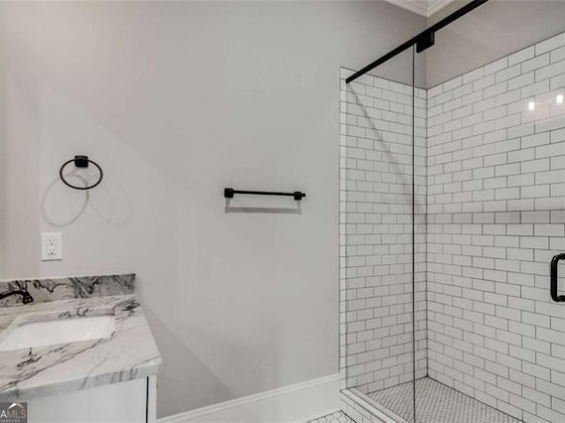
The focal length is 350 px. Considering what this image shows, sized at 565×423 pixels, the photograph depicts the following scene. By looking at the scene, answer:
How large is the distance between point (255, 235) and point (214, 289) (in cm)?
38

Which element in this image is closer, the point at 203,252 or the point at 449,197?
the point at 203,252

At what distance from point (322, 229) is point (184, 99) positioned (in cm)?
113

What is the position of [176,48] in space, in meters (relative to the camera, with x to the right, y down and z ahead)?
(-0.56, -0.87, 1.87)

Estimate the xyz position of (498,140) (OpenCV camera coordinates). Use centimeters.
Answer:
(139, -46, 225)

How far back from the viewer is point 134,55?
5.83 feet

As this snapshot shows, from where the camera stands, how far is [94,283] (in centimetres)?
165

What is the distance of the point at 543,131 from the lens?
2027mm

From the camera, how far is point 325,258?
2280 millimetres

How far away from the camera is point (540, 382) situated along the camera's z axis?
201 centimetres

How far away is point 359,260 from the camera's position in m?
2.38

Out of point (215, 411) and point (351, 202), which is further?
point (351, 202)

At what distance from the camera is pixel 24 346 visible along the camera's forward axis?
1.26 metres

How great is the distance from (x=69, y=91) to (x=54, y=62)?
142 mm

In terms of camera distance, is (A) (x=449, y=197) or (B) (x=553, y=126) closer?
(B) (x=553, y=126)

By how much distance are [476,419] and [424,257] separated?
106 centimetres

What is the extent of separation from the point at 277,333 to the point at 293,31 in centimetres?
187

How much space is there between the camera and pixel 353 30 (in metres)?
2.40

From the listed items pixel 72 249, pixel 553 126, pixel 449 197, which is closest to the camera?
pixel 72 249

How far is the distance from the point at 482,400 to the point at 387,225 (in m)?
1.28

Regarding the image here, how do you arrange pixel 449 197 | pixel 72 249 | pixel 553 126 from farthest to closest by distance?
pixel 449 197, pixel 553 126, pixel 72 249

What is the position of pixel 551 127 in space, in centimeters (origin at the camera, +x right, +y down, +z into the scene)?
(153, -48, 199)

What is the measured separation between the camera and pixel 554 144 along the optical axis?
1.98 metres
